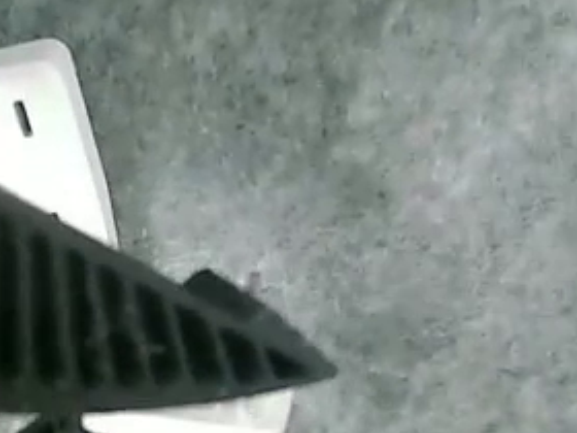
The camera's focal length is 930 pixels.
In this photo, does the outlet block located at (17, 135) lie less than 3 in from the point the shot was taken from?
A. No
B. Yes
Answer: A.
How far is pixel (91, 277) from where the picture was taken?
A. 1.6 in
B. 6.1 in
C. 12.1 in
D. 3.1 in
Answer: D.
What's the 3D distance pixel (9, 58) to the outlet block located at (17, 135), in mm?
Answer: 14 mm
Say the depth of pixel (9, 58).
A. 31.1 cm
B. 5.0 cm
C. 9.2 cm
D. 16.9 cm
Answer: D.
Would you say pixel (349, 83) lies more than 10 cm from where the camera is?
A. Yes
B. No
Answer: A.
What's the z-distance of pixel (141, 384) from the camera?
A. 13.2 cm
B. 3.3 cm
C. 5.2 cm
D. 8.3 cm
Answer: D.
